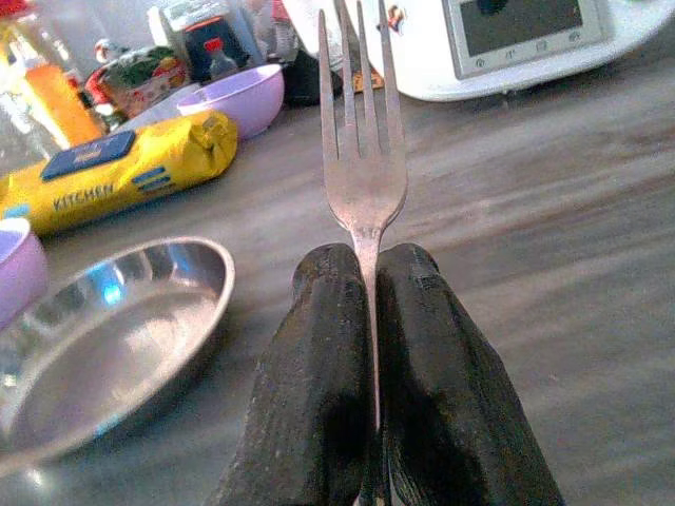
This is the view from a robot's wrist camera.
what is distance of the metal fork at (361, 158) to the camera
I need it in centimeters. Return JSON.
Answer: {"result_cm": 12.0}
which is nearer, the spot at (258, 103) or the spot at (423, 91)
Return JSON.
Answer: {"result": "spot at (423, 91)"}
Who's farther from the camera here, the spot at (415, 137) or the spot at (22, 76)? Return JSON.
Answer: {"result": "spot at (22, 76)"}
Between the spot at (508, 111) and the spot at (600, 419), what's closest to the camera? Return JSON.
Answer: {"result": "spot at (600, 419)"}
How far would I have to move to get from the metal fork at (361, 158) to the spot at (22, 76) in a straight line, in centimeters? Return JSON.
Answer: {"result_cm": 56.4}
